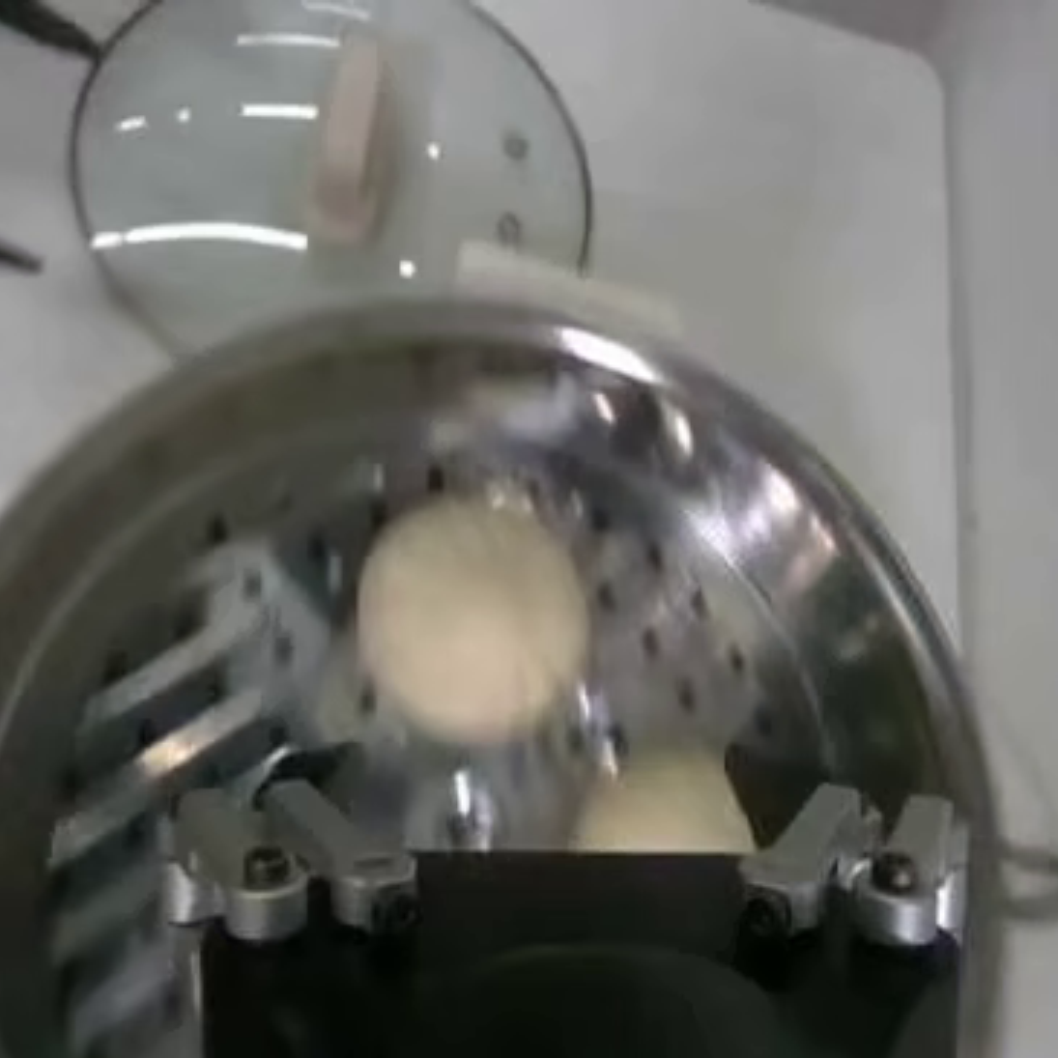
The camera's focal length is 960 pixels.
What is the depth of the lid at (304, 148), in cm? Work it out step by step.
True size: about 27.2 cm
Edge pixels: (75, 197), (554, 95)
Size in pixels = sqrt((554 - 75)^2 + (197 - 95)^2) = 490 px
Depth = focal length * true size / size in pixels = 960 * 27.2 / 490 = 53.3 cm
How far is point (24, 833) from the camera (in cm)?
26.5
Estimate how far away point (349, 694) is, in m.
0.305
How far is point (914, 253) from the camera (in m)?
0.595
